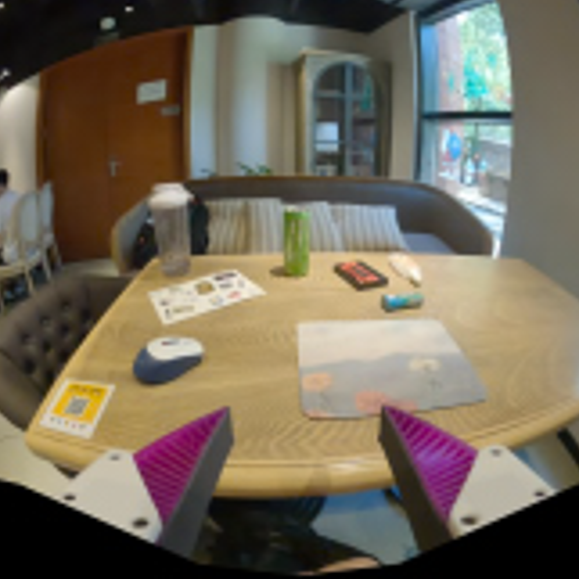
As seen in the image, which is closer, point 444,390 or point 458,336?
point 444,390

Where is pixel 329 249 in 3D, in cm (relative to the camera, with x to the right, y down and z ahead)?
(17.9, -18.1, 141.8)

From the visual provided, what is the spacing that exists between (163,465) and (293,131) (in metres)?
3.212

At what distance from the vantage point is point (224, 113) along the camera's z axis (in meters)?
2.686

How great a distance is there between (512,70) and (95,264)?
156.51 inches

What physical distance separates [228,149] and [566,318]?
2.971 metres

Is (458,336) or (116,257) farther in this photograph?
(116,257)

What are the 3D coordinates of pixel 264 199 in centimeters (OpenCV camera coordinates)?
(-14.0, -49.3, 167.7)

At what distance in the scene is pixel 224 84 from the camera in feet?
8.453

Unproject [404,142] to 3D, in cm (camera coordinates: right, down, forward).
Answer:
(100.7, -130.8, 243.1)

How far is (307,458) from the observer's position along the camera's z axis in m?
0.295

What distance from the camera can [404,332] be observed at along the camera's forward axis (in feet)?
1.643

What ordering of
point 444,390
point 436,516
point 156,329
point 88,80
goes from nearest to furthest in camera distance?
point 436,516
point 444,390
point 156,329
point 88,80

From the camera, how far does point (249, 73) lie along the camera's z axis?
2518 mm

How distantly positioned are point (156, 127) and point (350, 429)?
3328 millimetres

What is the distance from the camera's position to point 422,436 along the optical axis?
11.3cm

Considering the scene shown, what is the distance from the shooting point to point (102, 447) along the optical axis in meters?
0.284

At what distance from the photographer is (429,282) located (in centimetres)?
68.1

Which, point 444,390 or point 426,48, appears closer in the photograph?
point 444,390

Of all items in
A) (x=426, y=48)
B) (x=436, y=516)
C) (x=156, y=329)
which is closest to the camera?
(x=436, y=516)

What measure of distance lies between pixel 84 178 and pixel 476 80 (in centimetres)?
374.5

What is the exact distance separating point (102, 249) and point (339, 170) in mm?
2663

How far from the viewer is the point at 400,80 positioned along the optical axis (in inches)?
88.91
